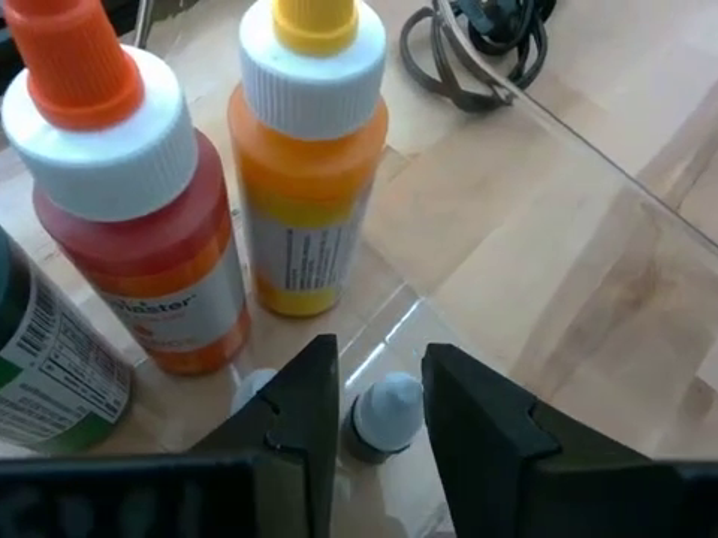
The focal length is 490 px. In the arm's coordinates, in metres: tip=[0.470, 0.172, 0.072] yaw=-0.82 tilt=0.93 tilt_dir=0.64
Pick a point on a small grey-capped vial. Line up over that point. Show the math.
Small grey-capped vial: pixel (386, 411)
Going straight down, the gripper lands at: (374, 380)
Error right in the image ≈ 0.004 m
Error up in the image ≈ -0.008 m
Image right, in the arm's axes = (cos(yaw), sin(yaw)) = (cos(-0.82), sin(-0.82)) = (0.682, -0.731)
Image up, in the arm's axes = (-sin(yaw), cos(yaw)) = (0.731, 0.682)
Move = error right × image right + error up × image up = 0.004 × (0.682, -0.731) + (-0.008) × (0.731, 0.682) = (-0.003, -0.008) m
Target = tip + move = (0.470, 0.172) + (-0.003, -0.008) = (0.467, 0.164) m
Distance to move = √((-0.003)² + (-0.008)²) = 0.009 m
Lined up already (within 0.02 m)? 0.009 < 0.02, so yes
